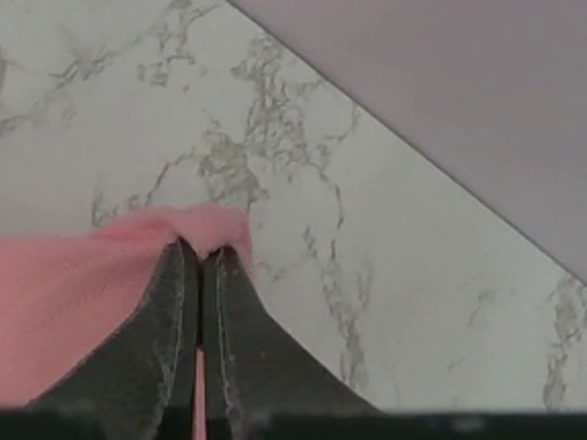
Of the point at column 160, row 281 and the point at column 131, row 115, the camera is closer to the point at column 160, row 281.
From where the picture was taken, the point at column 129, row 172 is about 29.2 cm away.
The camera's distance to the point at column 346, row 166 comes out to 32.8 cm.
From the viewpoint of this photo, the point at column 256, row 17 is 32.0 cm away.
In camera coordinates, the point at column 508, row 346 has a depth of 34.7 cm.
